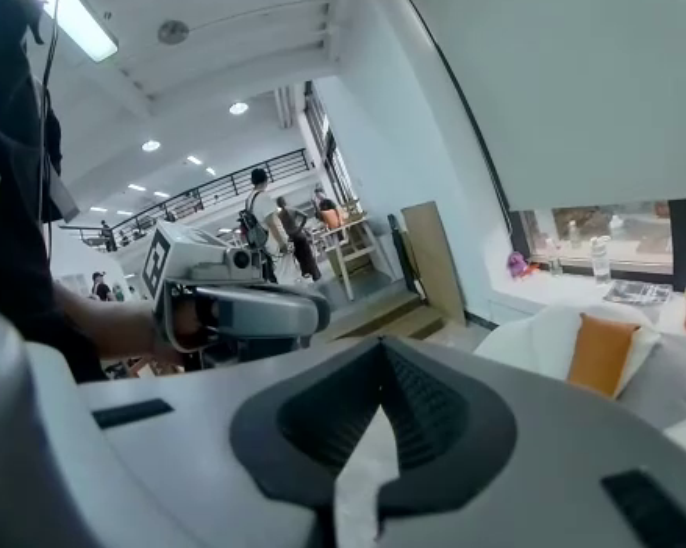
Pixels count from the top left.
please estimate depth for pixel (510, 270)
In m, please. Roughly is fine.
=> approximately 1.26 m
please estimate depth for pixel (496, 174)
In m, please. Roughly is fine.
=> approximately 1.13 m
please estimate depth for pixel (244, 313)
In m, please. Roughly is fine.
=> approximately 0.17 m
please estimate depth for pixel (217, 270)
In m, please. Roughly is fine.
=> approximately 0.22 m
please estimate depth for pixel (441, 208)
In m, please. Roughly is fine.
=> approximately 1.46 m
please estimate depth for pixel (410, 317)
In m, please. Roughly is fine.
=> approximately 2.12 m
